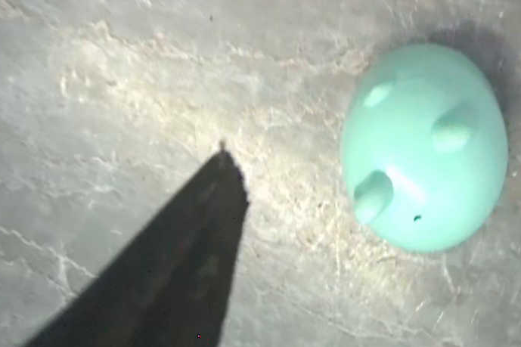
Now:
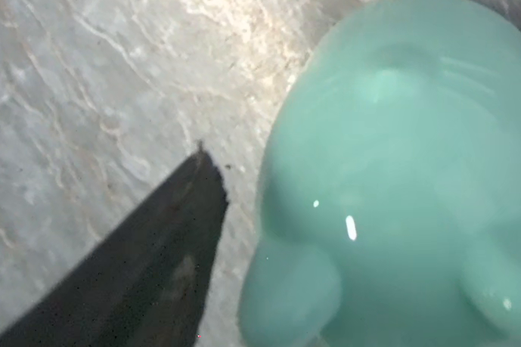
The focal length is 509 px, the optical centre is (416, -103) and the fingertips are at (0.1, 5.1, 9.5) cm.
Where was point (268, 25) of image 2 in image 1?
[311, 113]
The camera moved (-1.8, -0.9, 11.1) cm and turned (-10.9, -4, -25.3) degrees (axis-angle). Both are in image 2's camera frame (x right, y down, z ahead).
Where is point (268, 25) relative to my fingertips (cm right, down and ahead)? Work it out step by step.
Same point in image 1: (311, 113)
Lens distortion: small, but non-square pixels can throw off triangulation
Depth by eye ≈ 12.6 cm
Right of the camera ≈ -3.7 cm
Down from the camera ≈ 3.0 cm
Offset = (right, down, depth) - fingertips = (-3.7, 3.0, 12.6) - (0.1, 5.1, 9.5) = (-3.8, -2.1, 3.1) cm
Between the fingers? no
